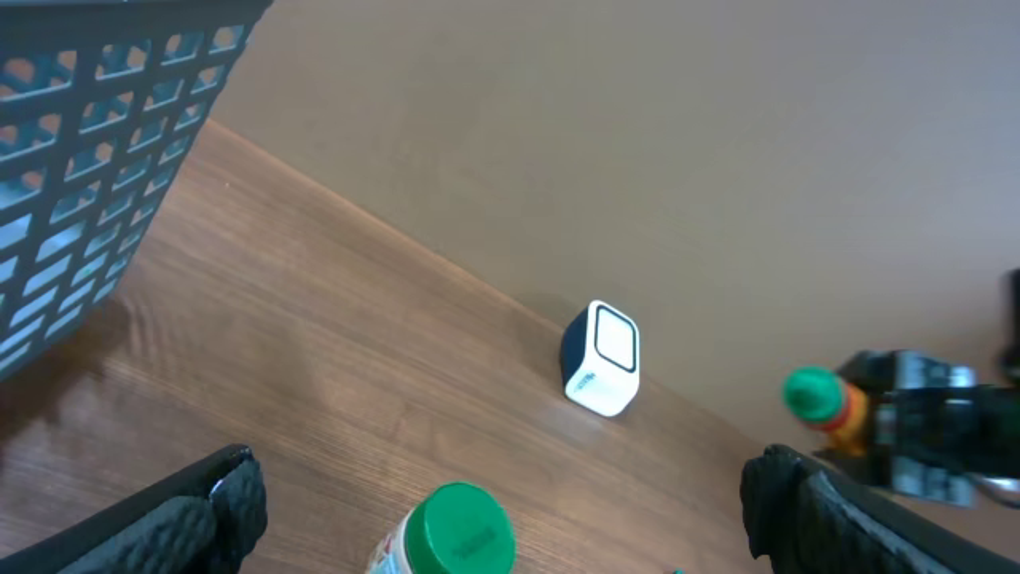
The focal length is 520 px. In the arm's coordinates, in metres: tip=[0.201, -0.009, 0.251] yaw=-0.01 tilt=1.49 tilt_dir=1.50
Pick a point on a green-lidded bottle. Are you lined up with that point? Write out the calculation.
Green-lidded bottle: pixel (451, 539)
Going straight down, the gripper lands: below the image
Error right in the image: about 0.051 m
Error up in the image: about 0.063 m
Image right, in the arm's axes = (cos(yaw), sin(yaw)) = (cos(-0.01), sin(-0.01)) = (1.000, -0.010)
Image up, in the arm's axes = (-sin(yaw), cos(yaw)) = (0.010, 1.000)
Move = error right * image right + error up * image up = 0.051 * (1.000, -0.010) + 0.063 * (0.010, 1.000) = (0.052, 0.062) m
Goal = tip + move = (0.201, -0.009) + (0.052, 0.062) = (0.253, 0.053) m
Length of the move = sqrt(0.052^2 + 0.062^2) = 0.081 m
Lined up (within 0.02 m)? 0.081 >= 0.02, so no
